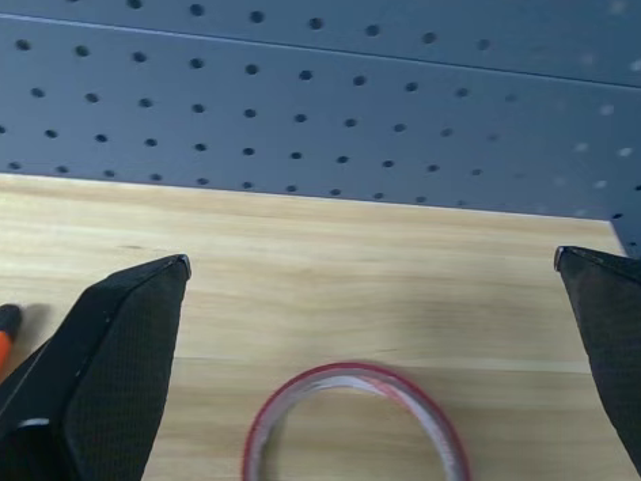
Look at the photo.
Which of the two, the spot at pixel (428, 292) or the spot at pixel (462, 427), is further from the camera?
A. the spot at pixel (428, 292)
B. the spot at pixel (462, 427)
A.
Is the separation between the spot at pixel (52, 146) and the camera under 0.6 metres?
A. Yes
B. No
A.
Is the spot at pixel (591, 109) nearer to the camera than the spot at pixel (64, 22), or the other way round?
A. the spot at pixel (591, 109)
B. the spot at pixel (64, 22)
B.
